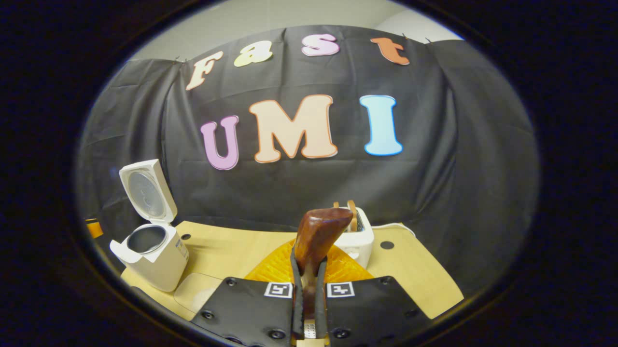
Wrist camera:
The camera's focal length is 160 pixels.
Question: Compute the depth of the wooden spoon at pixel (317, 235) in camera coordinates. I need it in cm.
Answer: The wooden spoon at pixel (317, 235) sits about 8.4 cm away.

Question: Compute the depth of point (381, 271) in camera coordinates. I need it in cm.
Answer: Point (381, 271) sits about 35.4 cm away.

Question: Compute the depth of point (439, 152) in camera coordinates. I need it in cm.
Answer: Point (439, 152) sits about 52.4 cm away.

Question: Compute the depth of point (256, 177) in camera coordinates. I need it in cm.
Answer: Point (256, 177) sits about 71.0 cm away.

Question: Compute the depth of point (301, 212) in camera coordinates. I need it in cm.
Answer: Point (301, 212) sits about 72.1 cm away.

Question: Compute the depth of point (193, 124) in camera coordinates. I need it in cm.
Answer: Point (193, 124) sits about 67.4 cm away.

